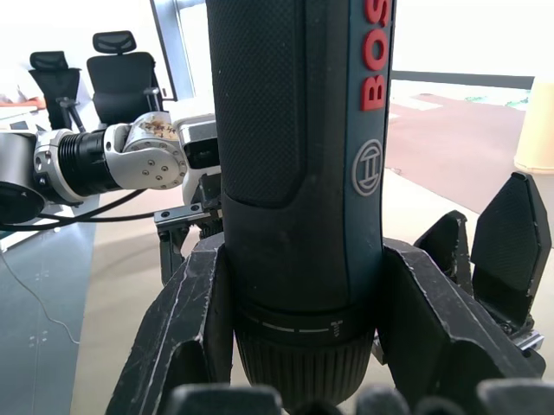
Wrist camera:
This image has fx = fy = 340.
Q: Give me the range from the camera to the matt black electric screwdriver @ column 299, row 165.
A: 6.2cm.
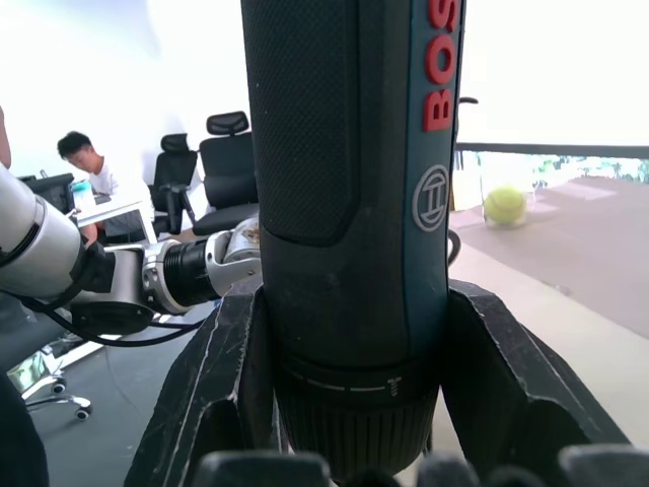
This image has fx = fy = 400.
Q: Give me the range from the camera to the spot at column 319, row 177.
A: 6.3cm.
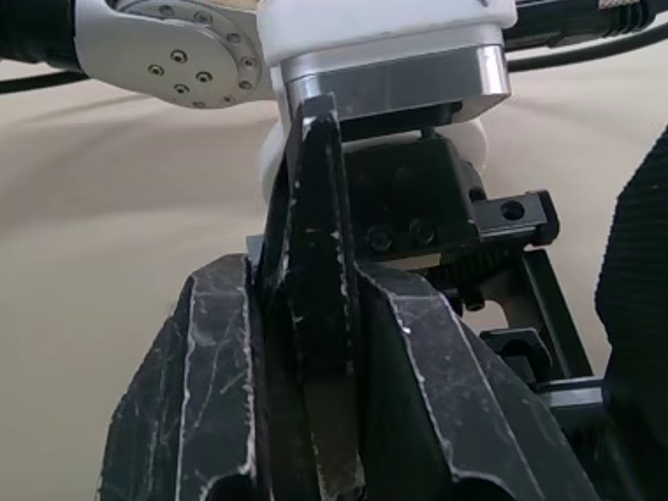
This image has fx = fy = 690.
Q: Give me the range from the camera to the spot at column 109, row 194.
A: 26.2cm.
